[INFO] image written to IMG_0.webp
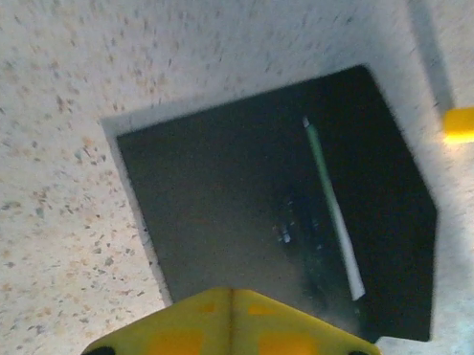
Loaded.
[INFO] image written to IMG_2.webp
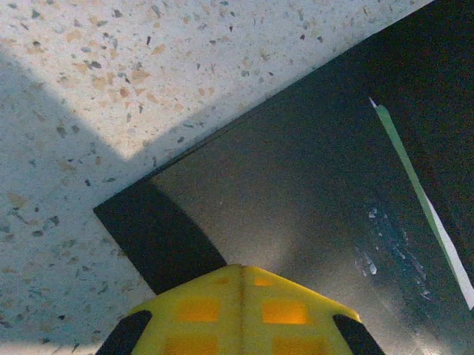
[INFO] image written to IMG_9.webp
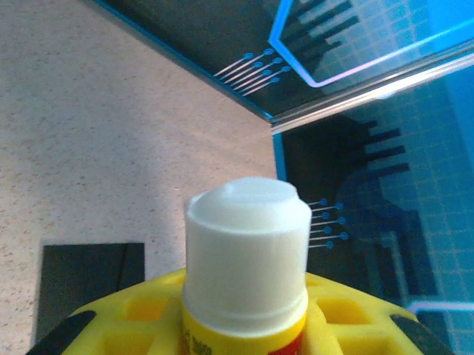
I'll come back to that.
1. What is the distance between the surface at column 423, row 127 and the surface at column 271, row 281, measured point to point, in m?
0.742 meters.
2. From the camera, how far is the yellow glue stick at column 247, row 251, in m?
0.042 meters.
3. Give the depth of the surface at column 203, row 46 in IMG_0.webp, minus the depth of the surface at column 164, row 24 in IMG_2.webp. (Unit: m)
0.100 meters.
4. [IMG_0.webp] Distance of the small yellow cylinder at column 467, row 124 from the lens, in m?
0.276 meters.
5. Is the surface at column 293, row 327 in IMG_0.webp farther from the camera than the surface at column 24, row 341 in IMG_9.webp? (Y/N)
N.
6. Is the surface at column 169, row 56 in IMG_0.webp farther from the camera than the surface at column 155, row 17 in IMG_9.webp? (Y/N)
N.
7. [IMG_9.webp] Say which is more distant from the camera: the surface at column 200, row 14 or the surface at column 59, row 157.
The surface at column 200, row 14.
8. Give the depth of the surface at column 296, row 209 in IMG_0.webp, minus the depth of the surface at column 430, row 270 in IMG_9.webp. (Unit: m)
-0.375 meters.
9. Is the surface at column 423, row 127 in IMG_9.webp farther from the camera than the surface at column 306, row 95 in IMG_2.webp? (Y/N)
Y.
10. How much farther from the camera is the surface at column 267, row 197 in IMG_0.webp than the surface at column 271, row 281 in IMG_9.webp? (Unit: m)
0.159 meters.
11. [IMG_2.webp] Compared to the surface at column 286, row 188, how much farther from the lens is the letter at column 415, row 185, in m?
0.031 meters.
